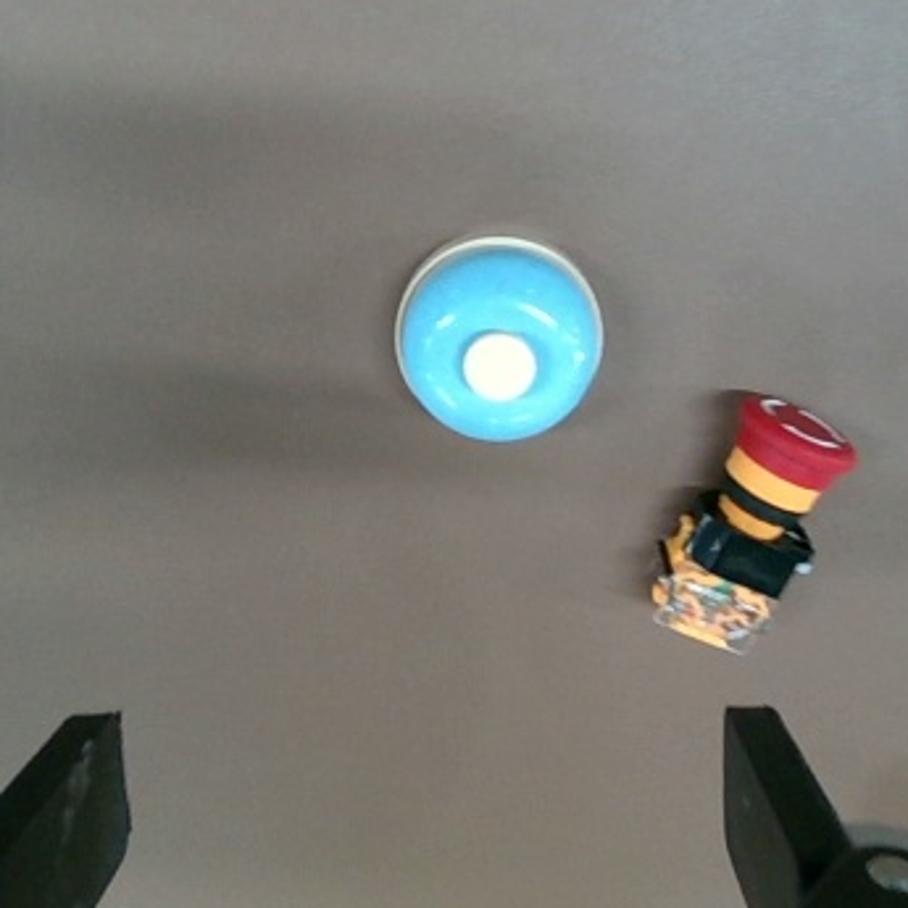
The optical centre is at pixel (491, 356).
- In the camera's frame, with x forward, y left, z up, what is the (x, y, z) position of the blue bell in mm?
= (284, -2, 4)
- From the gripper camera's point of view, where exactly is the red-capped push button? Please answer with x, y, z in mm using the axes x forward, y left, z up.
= (317, -80, -52)
